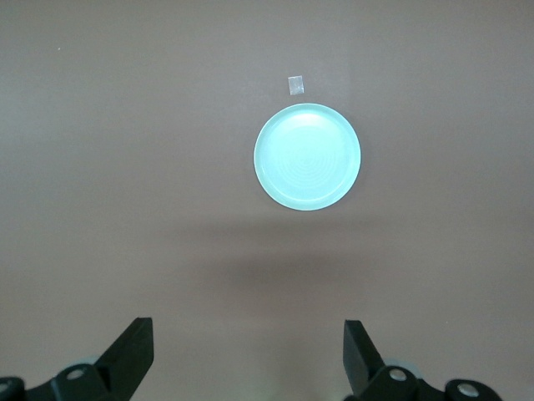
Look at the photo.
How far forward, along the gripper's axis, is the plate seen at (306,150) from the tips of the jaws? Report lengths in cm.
41.1 centimetres
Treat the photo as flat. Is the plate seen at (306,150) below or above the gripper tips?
Above
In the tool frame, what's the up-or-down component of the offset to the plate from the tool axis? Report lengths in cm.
Up 11.9 centimetres
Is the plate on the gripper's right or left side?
Right
